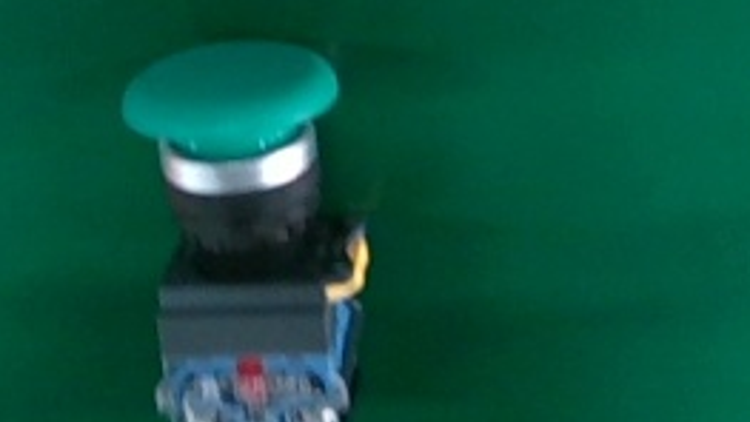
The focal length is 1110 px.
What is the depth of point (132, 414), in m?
0.240
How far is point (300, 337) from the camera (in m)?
0.198
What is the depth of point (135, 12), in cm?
21.6
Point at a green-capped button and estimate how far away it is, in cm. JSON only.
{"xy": [235, 98], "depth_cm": 20.3}
